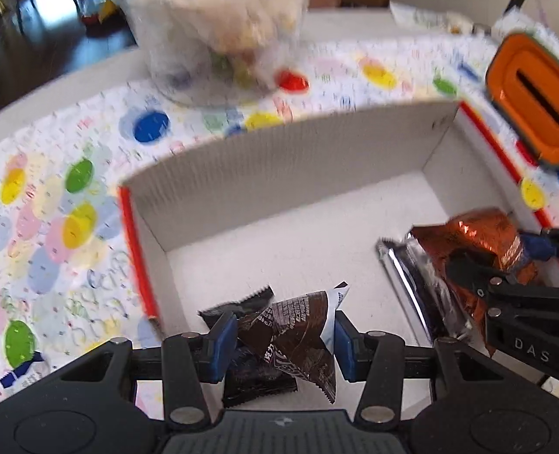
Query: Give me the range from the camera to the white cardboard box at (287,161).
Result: Approx. 233 millimetres
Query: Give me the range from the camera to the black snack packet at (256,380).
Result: Approx. 207 millimetres
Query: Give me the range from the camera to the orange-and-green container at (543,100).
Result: Approx. 305 millimetres
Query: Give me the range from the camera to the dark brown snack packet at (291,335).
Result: Approx. 133 millimetres
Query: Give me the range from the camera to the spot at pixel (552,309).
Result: Approx. 110 millimetres
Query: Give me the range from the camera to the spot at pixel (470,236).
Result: Approx. 178 millimetres
